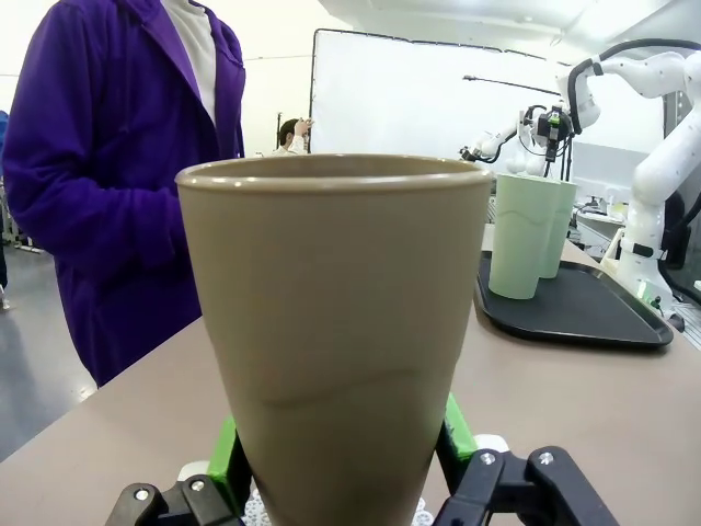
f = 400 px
line length the cup at [334, 318] to pixel [489, 491] (mm): 57
the cup at [334, 318] depth estimate (mm): 68
closest to lens, pixel [471, 343] or pixel [472, 470]: pixel [472, 470]
distant one of pixel [30, 469], pixel [489, 491]: pixel [30, 469]
pixel [540, 466] distance from pixel [682, 344] (mm): 449
Euclidean pixel [30, 469]–pixel [472, 470] (mm): 229
camera range to pixel [540, 466] (mm): 84
pixel [682, 344] distance from lens (mm): 349
